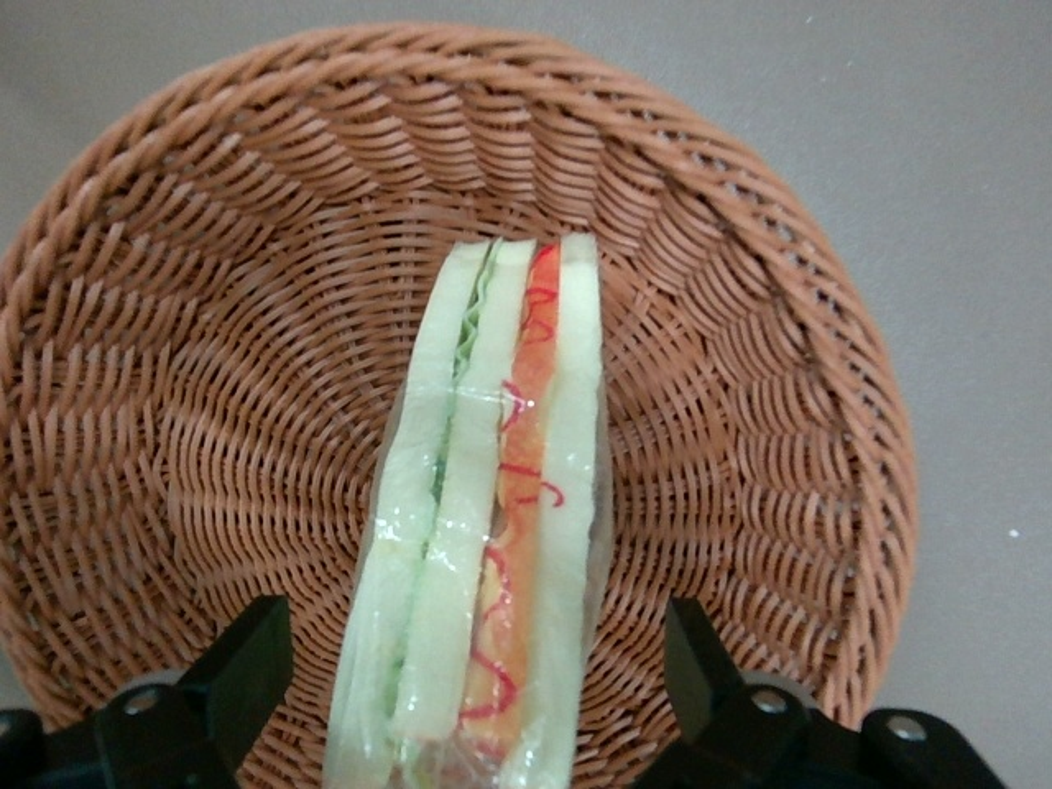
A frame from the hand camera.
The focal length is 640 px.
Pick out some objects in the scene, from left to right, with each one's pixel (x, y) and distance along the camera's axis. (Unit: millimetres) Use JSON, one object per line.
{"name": "brown wicker basket", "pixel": [209, 321], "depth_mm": 230}
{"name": "wrapped sandwich", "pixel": [477, 594], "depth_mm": 129}

